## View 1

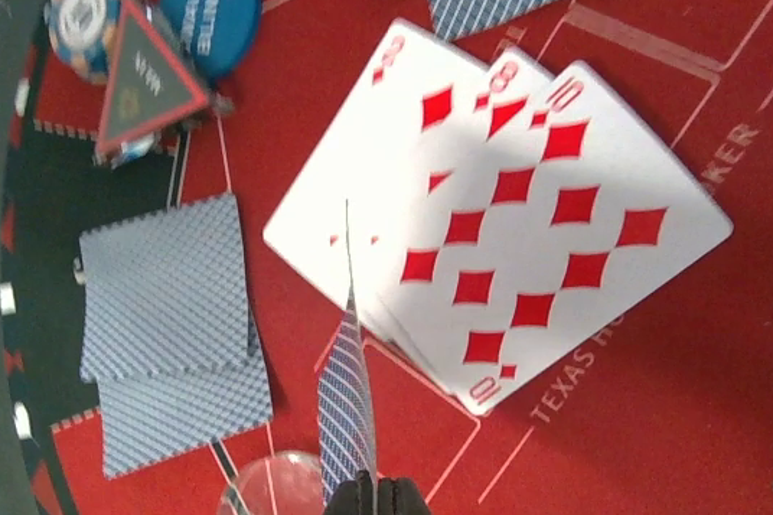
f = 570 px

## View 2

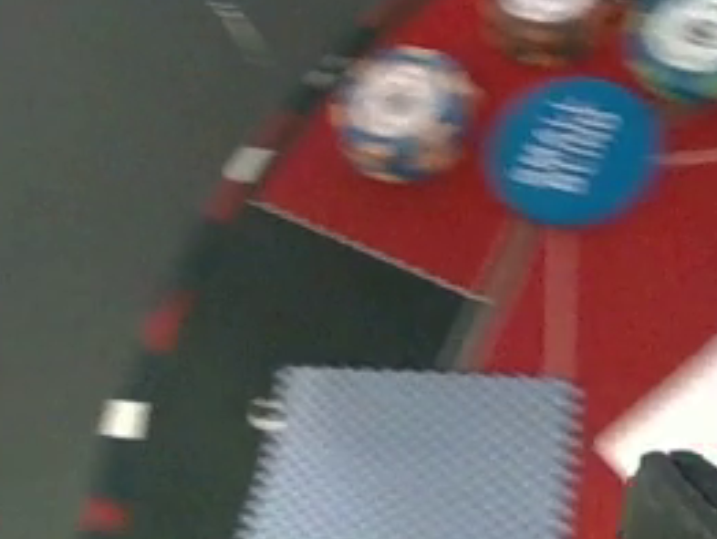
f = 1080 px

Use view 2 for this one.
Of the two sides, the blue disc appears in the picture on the right.
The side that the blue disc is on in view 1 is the left.
